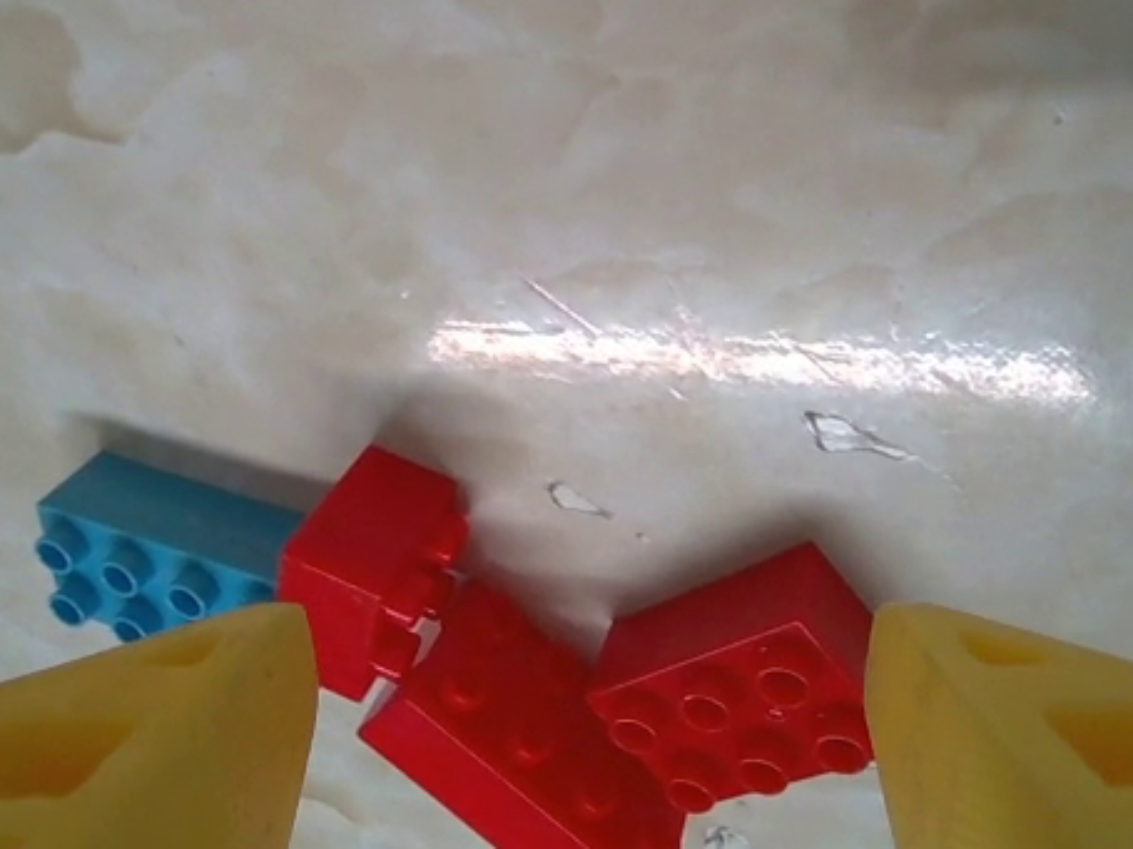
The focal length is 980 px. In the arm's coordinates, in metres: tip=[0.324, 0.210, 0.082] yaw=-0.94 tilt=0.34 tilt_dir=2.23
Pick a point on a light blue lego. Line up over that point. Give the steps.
Light blue lego: pixel (150, 551)
Spot straight below the gripper: (739, 312)
Gap right in the picture ≈ -0.112 m
Gap up in the picture ≈ -0.064 m
Picture right, in the arm's axes = (cos(yaw), sin(yaw)) = (cos(-0.94), sin(-0.94)) = (0.590, -0.808)
Picture up, in the arm's axes = (-sin(yaw), cos(yaw)) = (0.808, 0.590)
Move = gap right · picture right + gap up · picture up = -0.112 · (0.590, -0.808) + (-0.064) · (0.808, 0.590) = (-0.118, 0.053) m
Goal = tip + move = (0.324, 0.210) + (-0.118, 0.053) = (0.206, 0.263) m
Distance to move = √((-0.118)² + 0.053²) = 0.129 m
Lined up before moving (within 0.02 m)? 0.129 ≥ 0.02, so no
